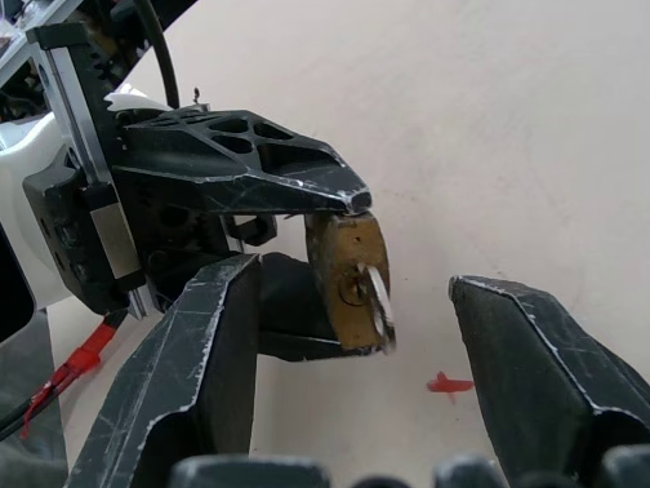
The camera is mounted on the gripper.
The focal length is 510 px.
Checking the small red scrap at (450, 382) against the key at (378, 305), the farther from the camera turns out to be the small red scrap.
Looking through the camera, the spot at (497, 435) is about 83 mm away.
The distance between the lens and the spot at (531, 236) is 181 mm.
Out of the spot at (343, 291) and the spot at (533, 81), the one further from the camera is the spot at (533, 81).
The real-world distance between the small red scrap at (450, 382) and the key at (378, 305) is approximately 77 mm.
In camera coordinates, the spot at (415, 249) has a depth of 205 mm.
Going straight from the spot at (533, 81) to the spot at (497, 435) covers 188 mm.
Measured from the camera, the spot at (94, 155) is 124 mm away.
